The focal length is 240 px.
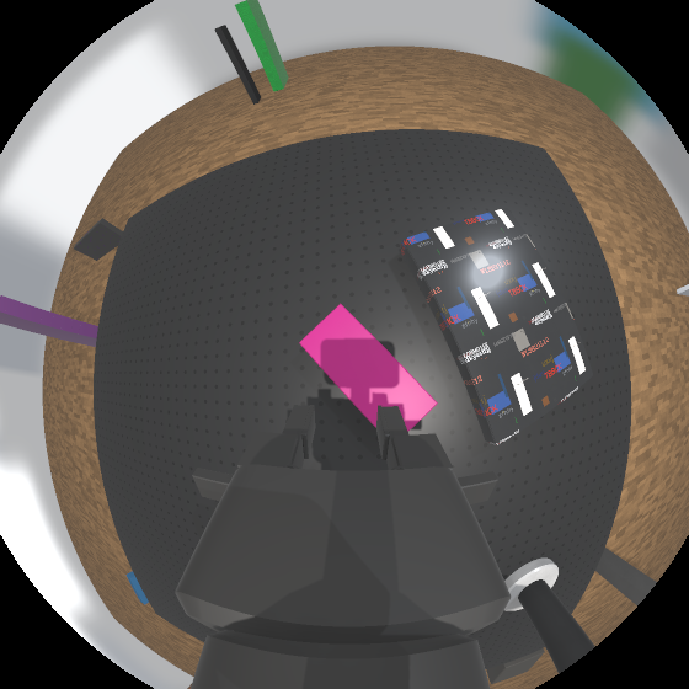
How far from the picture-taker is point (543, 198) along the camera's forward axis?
0.228 m

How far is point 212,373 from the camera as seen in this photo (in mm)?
256

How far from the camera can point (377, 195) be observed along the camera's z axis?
10.36 inches

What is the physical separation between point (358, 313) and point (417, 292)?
6.4 cm

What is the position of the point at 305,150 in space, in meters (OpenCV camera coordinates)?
(-0.062, -0.308, 0.300)

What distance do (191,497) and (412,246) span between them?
0.400 m

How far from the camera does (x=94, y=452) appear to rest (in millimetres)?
1057

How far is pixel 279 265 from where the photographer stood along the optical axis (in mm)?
265

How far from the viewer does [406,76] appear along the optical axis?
1.233 m

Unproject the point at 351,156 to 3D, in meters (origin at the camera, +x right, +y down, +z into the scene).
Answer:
(0.010, -0.273, 0.283)

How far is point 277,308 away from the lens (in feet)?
0.838

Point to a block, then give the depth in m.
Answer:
[366,368], 0.203 m

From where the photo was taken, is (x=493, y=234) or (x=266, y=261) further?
(x=266, y=261)

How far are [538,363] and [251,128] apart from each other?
226.2 centimetres

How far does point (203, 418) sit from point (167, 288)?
203mm

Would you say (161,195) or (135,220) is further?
(161,195)

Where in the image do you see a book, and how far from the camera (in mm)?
(500, 319), 193 mm

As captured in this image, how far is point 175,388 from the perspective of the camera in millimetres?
262
